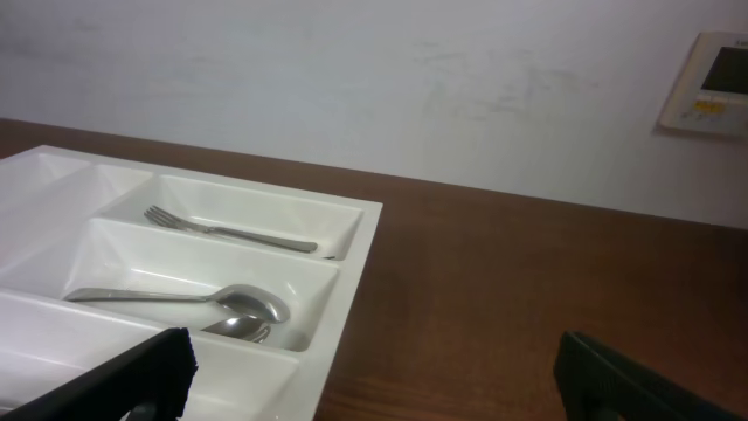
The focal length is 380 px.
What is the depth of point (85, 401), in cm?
6.2
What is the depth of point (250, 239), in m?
0.428
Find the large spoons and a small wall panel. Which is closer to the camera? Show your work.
Large spoons: at (254, 301), depth: about 33.1 cm
Small wall panel: at (713, 81), depth: about 48.8 cm
Depths: 33.1 < 48.8
Closer to the camera: large spoons
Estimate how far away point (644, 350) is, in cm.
34.1
